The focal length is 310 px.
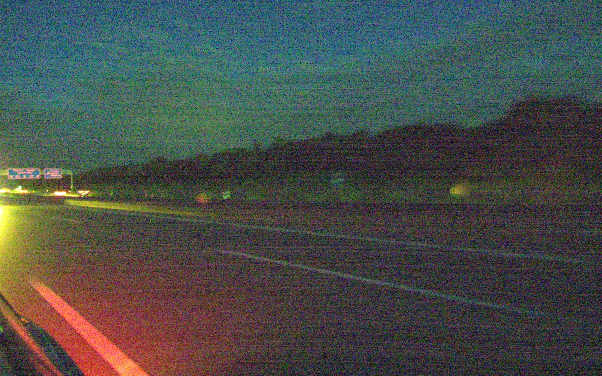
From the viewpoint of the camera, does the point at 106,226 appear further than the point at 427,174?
No

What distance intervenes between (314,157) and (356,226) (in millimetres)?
34746

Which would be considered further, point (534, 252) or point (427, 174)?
point (427, 174)

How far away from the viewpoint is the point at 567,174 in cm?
2444

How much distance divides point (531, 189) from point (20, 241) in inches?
1229

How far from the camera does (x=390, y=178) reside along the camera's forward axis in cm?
3475

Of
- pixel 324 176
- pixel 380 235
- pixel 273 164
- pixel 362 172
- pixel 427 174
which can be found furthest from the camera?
pixel 273 164

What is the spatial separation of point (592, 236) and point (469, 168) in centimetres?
2527

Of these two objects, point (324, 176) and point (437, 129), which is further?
point (324, 176)

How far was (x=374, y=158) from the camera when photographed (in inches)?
1441

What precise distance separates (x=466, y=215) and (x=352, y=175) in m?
30.0

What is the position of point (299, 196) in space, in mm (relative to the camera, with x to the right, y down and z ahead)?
(384, 1095, 37991)

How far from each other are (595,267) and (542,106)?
29974 mm

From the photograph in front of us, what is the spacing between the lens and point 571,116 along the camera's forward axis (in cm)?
2834

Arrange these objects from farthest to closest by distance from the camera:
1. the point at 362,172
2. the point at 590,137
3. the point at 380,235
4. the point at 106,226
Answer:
the point at 362,172, the point at 590,137, the point at 106,226, the point at 380,235

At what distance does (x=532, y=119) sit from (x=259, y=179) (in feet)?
117

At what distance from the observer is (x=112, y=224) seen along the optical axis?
14.5 m

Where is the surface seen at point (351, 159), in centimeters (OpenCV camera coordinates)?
(714, -348, 4037)

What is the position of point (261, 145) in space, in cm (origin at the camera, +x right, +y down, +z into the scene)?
(-822, -941, 7272)

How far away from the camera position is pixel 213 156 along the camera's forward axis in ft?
211

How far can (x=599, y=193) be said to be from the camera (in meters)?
21.4

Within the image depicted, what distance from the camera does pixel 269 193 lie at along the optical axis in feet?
143

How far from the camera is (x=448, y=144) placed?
33255mm
